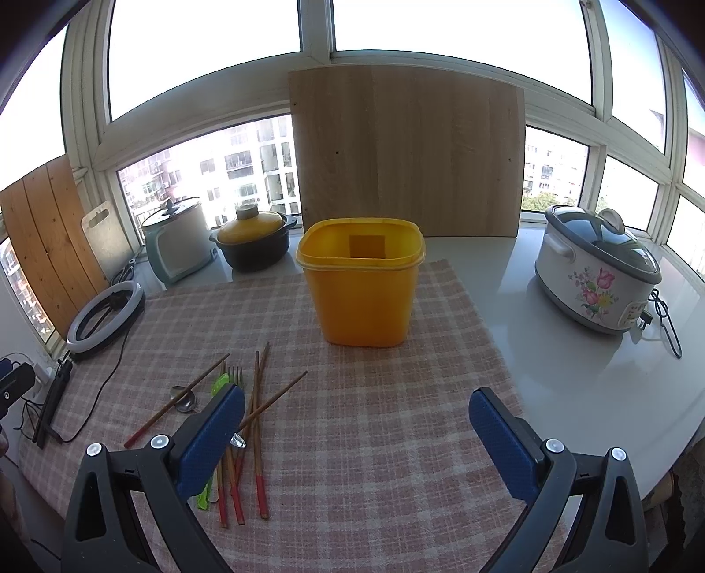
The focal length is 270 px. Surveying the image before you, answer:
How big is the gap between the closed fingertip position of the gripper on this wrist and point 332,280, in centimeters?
17.4

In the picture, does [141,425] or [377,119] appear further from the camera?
[377,119]

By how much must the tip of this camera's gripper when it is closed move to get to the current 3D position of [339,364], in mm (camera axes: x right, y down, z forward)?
(-21, 39, 218)

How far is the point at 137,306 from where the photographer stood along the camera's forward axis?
1.474 ft

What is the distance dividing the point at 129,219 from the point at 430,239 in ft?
2.984

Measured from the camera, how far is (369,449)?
0.839 feet

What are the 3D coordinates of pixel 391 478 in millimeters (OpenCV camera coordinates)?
(37, 170, 229)

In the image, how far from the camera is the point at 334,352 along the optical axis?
0.363m

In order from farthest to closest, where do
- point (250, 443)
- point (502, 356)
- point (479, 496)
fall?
point (502, 356), point (250, 443), point (479, 496)

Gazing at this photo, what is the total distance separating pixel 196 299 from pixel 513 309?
1.935ft

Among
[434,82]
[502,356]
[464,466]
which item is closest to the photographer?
[464,466]

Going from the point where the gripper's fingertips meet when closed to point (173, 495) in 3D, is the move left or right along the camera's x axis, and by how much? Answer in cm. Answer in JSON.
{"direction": "left", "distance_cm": 4.5}

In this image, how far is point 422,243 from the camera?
291 millimetres

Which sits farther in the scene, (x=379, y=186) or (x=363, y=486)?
(x=379, y=186)

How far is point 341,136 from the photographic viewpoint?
1.596 feet

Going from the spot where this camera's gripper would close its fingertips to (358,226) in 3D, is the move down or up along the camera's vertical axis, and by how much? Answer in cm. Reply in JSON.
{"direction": "up", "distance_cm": 14.5}

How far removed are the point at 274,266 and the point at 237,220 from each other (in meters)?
0.128

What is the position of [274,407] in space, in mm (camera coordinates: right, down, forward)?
(-96, 122, 300)

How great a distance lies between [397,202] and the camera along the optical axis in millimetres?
571

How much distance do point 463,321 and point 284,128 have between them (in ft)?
1.971

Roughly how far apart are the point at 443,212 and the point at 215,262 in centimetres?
55.8

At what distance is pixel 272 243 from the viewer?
1.685ft

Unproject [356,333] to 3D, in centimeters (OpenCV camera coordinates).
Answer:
(0.3, 3.4, 34.7)

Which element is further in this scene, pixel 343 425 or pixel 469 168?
pixel 469 168

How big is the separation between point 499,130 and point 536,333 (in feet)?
1.549

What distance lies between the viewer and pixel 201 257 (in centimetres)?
55.9

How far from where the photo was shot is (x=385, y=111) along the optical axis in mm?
458
